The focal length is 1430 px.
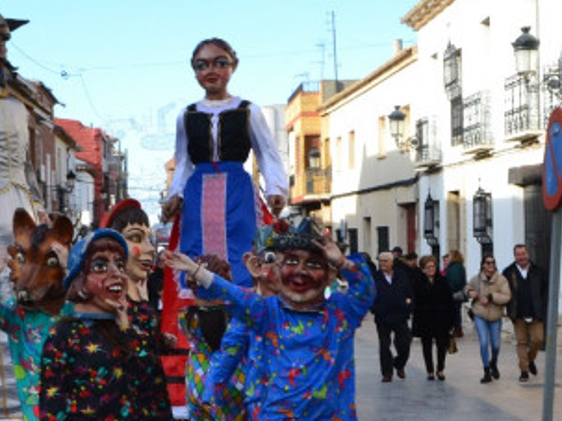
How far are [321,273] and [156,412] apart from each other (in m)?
1.12

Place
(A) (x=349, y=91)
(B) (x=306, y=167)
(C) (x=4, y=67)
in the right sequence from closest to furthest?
(C) (x=4, y=67), (A) (x=349, y=91), (B) (x=306, y=167)

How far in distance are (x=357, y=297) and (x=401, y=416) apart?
780cm

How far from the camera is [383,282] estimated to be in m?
18.2

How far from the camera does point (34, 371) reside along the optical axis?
8.37m

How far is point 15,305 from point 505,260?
64.2 feet

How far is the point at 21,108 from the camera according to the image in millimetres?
11458

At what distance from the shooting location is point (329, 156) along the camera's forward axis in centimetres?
5258

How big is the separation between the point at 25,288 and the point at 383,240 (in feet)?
109

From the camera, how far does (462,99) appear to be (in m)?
30.3

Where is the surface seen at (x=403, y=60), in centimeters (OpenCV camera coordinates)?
(311, -385, 3752)

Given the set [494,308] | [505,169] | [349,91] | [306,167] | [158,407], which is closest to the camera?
[158,407]

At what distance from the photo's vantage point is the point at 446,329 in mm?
18416

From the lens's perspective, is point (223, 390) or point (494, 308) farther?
point (494, 308)

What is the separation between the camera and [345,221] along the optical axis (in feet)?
158

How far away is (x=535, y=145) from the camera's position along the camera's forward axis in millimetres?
25382

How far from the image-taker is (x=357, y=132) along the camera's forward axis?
45.5 m

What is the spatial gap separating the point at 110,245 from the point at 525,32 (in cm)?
1824

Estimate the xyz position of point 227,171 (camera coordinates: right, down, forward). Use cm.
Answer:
(-37, -26, 972)

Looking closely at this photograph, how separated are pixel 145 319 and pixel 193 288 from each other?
0.76 meters

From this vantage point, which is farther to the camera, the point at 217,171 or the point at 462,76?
the point at 462,76

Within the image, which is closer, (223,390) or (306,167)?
(223,390)

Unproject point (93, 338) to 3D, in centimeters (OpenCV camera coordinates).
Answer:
(-92, 63, 694)
